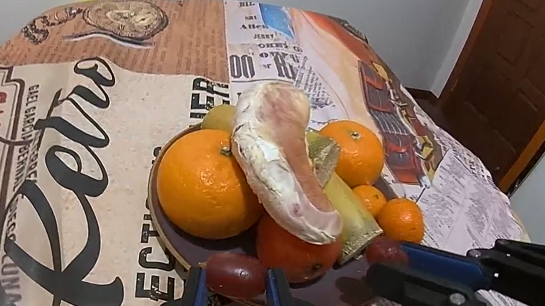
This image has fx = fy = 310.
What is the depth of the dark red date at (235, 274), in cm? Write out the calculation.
Real size ≈ 1.9 cm
Edge pixels: (228, 298), (242, 254)
Apparent size = √((242 − 228)² + (298 − 254)²) = 46 px
Depth = focal length × real size ÷ apparent size = 310 × 1.9 ÷ 46 = 12.8 cm
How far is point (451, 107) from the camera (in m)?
1.684
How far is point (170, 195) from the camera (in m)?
0.160
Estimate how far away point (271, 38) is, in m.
0.406
